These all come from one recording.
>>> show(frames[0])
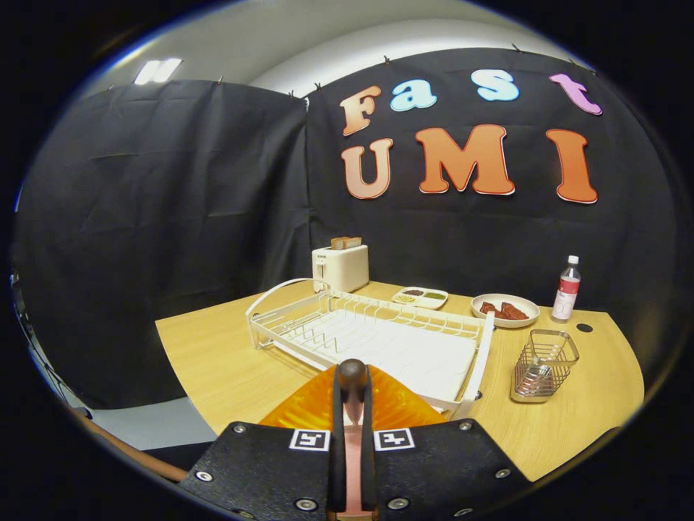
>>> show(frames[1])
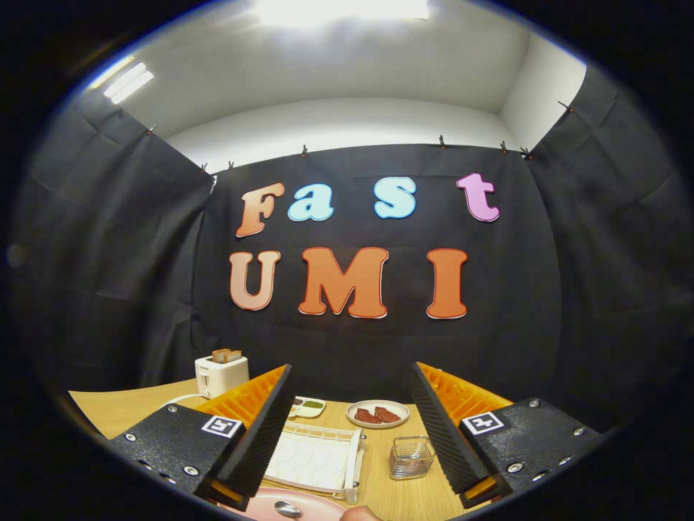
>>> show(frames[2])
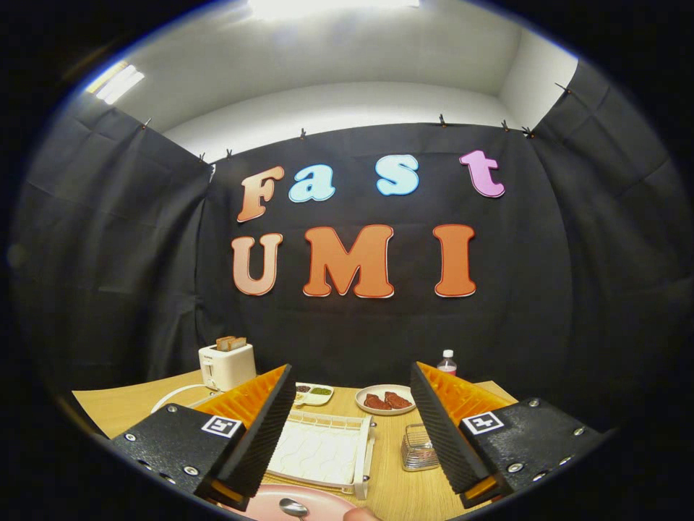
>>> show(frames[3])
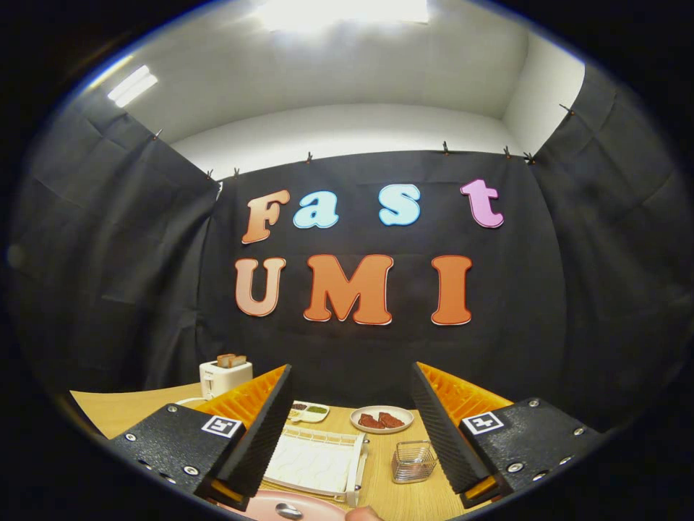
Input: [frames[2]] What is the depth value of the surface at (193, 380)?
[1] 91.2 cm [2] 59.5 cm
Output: [2] 59.5 cm
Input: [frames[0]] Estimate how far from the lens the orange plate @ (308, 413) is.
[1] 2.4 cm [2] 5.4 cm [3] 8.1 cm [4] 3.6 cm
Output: [3] 8.1 cm
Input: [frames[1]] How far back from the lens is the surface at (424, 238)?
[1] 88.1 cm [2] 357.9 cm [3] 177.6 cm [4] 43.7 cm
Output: [1] 88.1 cm
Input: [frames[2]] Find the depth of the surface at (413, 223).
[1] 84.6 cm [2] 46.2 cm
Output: [1] 84.6 cm
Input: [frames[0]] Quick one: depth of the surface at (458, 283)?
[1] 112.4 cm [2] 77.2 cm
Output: [2] 77.2 cm
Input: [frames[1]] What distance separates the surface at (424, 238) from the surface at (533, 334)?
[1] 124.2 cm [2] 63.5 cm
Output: [2] 63.5 cm
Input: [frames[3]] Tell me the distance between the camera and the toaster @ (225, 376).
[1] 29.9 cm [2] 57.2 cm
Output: [2] 57.2 cm
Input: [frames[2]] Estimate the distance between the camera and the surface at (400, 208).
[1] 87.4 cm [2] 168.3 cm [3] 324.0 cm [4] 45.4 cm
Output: [1] 87.4 cm
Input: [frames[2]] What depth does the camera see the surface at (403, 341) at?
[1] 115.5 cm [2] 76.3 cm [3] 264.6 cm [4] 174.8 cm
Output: [2] 76.3 cm
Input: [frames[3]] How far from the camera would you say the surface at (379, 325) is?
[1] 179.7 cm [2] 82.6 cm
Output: [2] 82.6 cm
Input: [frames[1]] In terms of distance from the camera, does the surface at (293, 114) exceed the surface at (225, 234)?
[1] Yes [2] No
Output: [1] Yes
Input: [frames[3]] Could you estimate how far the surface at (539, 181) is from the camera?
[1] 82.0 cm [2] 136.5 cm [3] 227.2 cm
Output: [1] 82.0 cm
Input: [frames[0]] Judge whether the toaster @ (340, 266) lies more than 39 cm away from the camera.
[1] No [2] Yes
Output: [2] Yes
